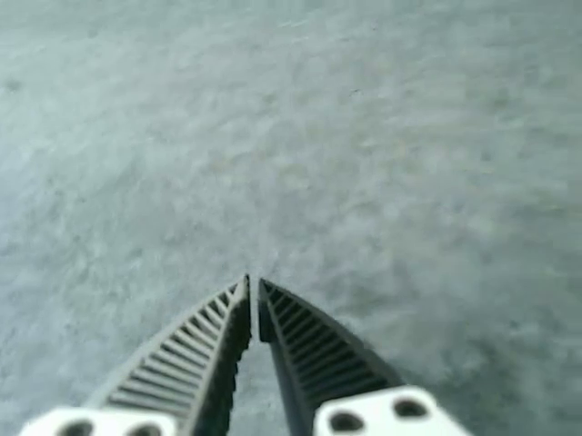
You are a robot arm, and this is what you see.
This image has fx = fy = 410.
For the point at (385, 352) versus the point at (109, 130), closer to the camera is the point at (385, 352).
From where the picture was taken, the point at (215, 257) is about 195 mm away.
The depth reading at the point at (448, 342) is 159 mm.
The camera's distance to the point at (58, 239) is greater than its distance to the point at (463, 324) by 58 mm.
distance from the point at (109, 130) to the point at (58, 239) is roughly 71 mm
